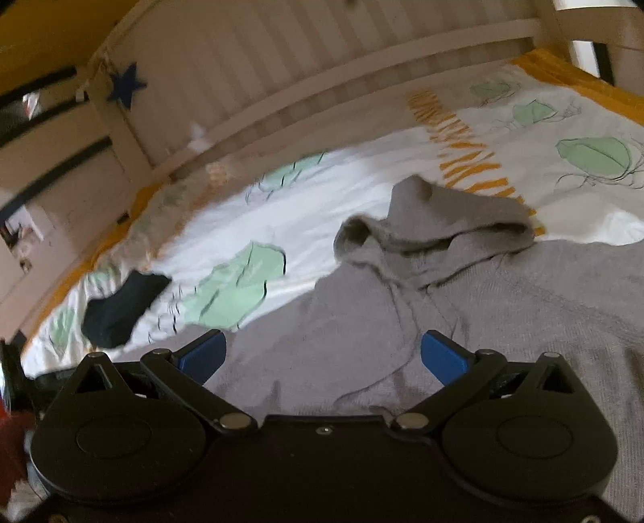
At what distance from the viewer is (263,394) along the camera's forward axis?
0.27m

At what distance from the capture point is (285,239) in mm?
555

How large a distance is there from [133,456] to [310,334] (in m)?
0.27

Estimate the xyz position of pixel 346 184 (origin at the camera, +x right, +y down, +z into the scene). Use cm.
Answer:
(4.1, -16.0, 58.6)

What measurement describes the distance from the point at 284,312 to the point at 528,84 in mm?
880

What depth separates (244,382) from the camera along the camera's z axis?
11.55 inches

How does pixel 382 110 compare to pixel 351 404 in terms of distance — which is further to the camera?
pixel 382 110

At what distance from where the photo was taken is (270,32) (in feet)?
2.87

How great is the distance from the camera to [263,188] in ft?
2.72

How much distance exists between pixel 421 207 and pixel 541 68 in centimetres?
74.8

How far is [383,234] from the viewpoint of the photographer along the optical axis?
0.34 meters

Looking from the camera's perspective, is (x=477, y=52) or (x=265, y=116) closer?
(x=477, y=52)

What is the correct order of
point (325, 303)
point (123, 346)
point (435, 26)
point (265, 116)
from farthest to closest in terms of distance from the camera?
point (265, 116) → point (435, 26) → point (123, 346) → point (325, 303)

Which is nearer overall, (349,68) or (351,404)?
(351,404)

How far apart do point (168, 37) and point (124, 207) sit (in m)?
0.81

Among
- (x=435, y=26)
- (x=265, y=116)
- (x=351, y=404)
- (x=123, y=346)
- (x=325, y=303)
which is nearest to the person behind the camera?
(x=351, y=404)

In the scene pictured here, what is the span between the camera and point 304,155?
866mm

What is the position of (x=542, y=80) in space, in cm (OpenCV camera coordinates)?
(62.4, -53.3, 57.7)

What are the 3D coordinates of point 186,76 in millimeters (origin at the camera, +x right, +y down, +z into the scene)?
(-602, -815, 1012)

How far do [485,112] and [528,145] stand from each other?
0.26 m

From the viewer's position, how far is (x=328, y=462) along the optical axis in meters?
0.05

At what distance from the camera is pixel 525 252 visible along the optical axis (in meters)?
0.26

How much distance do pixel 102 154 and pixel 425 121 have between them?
1360 mm
